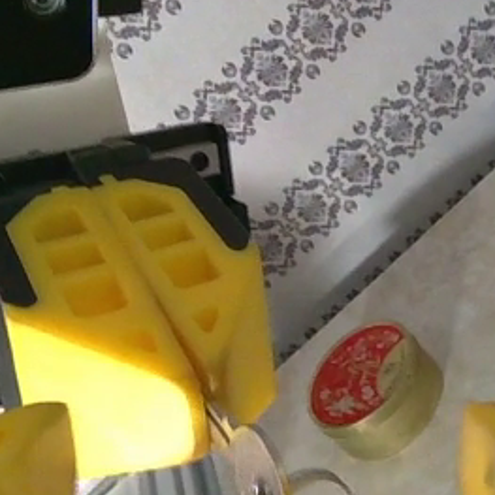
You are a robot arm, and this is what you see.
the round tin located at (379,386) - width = 9.0cm.
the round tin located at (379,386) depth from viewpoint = 52.5cm.
